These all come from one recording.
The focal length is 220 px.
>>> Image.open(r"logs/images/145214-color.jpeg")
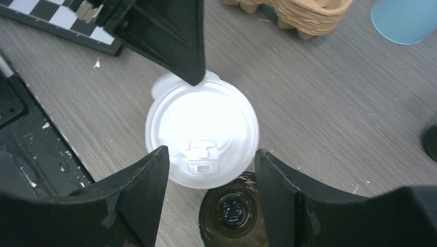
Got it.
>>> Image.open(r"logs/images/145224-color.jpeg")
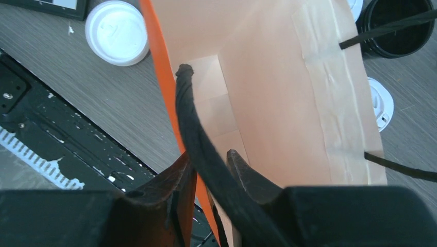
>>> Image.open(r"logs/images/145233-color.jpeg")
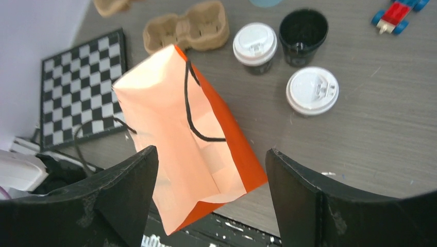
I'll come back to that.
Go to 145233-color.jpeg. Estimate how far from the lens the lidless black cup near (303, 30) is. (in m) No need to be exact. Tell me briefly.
It's about 0.47 m away.

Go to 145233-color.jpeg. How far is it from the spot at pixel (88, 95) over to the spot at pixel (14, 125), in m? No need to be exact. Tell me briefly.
The distance is about 0.29 m.

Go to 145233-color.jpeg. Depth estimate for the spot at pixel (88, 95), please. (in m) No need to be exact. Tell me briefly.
Its depth is about 0.64 m.

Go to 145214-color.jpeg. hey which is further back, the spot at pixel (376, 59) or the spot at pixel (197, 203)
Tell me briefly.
The spot at pixel (376, 59) is further away.

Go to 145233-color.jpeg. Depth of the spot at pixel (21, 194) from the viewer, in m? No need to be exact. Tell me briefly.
0.49 m or so.

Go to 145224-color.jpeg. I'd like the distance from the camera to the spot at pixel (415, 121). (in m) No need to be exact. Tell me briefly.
It's 0.41 m away.

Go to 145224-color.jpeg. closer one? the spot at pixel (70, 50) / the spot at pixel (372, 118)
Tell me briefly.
Going with the spot at pixel (372, 118).

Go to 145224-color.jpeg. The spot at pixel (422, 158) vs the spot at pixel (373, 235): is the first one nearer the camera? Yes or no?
No.

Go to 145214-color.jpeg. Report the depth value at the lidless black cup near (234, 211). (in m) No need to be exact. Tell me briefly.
Somewhere near 0.30 m.

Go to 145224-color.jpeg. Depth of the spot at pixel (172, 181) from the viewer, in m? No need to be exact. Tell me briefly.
The spot at pixel (172, 181) sits about 0.09 m away.

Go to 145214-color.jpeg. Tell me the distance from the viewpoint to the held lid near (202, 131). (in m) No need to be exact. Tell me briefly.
About 0.18 m from the camera.

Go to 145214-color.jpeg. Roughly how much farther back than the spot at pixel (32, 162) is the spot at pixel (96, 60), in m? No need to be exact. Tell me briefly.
Approximately 0.05 m.

